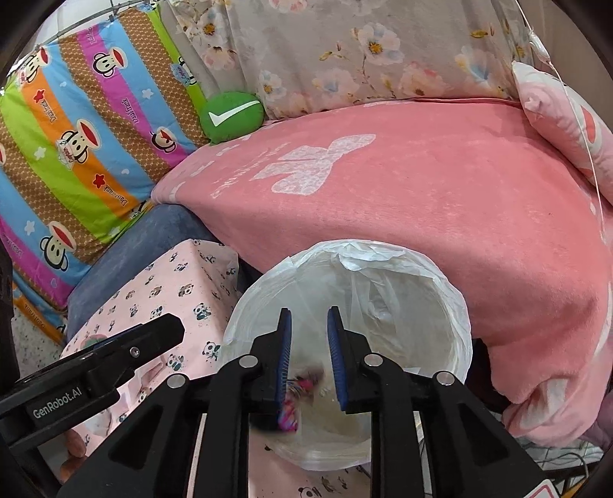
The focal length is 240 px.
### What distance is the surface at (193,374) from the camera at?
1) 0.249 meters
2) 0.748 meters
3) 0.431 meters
1

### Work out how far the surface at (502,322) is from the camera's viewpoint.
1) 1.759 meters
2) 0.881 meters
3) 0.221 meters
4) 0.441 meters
3

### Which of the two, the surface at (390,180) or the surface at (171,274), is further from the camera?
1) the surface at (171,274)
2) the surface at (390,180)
1

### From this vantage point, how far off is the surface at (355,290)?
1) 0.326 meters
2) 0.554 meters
1

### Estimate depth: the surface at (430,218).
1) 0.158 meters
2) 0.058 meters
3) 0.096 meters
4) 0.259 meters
4

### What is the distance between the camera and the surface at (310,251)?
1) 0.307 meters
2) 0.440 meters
1

